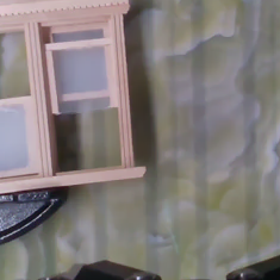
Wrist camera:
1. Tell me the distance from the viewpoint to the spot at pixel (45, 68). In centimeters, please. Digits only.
41.9
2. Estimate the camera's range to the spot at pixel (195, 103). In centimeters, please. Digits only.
42.2
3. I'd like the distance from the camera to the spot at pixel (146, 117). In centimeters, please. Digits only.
42.7
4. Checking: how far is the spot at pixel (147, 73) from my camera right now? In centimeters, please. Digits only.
42.6
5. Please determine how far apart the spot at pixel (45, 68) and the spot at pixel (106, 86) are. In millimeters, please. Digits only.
47
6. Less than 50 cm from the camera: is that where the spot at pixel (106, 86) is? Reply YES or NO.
YES
